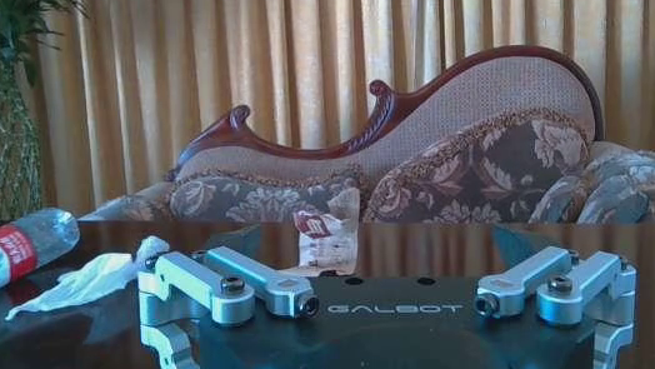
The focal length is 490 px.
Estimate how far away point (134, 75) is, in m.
2.565
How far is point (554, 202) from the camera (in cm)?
123.2
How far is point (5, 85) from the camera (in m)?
1.972
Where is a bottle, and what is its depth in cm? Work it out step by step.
Pixel: (9, 250)
Endpoints: (2, 226), (24, 275)
Size in the image = sqrt((24 - 2)^2 + (275 - 226)^2) = 54 px
True size: about 6.2 cm
Depth = focal length * true size / size in the image = 490 * 6.2 / 54 = 56.3 cm
